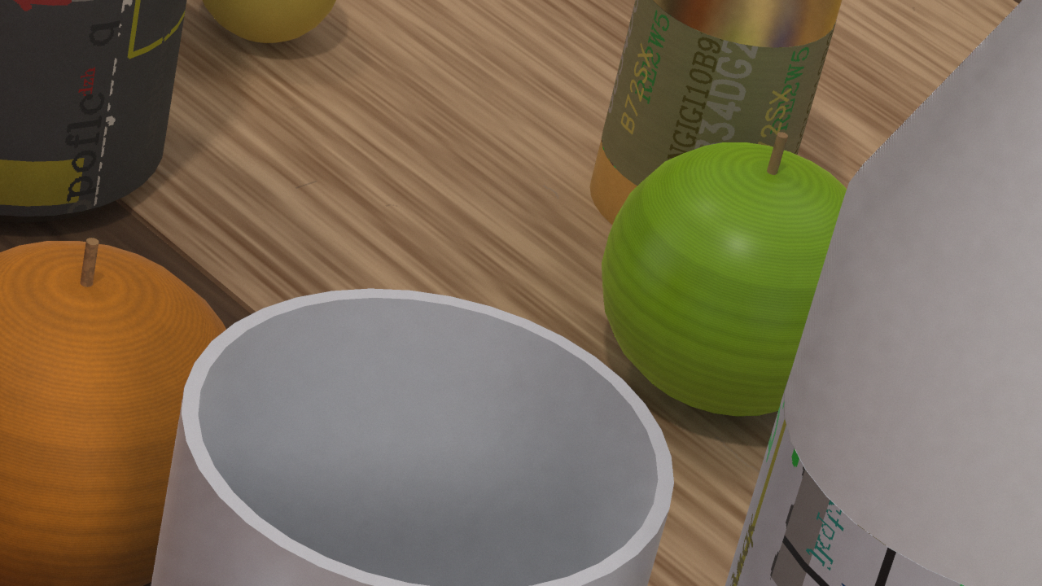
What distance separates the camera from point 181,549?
1.822ft

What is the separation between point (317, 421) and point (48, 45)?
5.81 inches

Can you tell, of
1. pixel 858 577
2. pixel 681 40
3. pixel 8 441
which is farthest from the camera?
pixel 681 40

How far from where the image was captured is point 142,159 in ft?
2.474

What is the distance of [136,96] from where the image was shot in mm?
737

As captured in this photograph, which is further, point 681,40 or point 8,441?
point 681,40

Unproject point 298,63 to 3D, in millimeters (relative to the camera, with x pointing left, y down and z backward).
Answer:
(60, -62, -833)

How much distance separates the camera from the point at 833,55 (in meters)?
0.895

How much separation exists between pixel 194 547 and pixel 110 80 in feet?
0.669

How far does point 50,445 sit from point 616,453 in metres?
0.109

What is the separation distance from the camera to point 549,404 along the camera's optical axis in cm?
60.3

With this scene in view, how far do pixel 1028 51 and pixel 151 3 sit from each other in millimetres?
326

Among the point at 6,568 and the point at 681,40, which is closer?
the point at 6,568

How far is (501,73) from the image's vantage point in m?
0.850

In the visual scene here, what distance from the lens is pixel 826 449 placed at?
46.8 cm

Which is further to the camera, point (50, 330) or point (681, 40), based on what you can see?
point (681, 40)

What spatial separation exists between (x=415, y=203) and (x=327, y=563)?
0.879 ft

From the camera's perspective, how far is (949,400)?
445 millimetres

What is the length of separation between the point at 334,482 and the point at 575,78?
0.258 meters

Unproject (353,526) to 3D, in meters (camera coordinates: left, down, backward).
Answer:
(0.034, 0.048, -0.630)

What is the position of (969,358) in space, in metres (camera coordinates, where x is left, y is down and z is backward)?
(-0.064, 0.009, -0.441)

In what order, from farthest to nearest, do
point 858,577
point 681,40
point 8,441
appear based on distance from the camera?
point 681,40 > point 8,441 > point 858,577

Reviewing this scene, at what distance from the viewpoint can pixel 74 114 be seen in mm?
727
